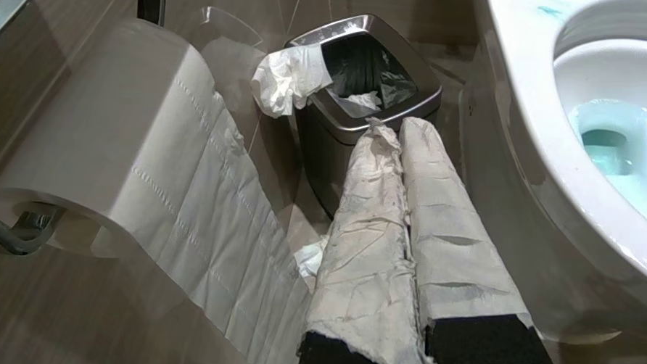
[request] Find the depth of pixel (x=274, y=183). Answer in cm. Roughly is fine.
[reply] 78 cm
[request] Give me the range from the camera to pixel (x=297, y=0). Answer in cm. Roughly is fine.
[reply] 83 cm
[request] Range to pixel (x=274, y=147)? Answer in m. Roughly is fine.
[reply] 0.76 m
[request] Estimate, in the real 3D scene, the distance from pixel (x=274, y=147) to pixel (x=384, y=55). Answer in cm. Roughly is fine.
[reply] 23 cm
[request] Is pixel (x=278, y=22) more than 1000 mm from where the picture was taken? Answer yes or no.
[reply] no
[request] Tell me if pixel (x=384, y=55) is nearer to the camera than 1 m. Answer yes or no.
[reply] yes
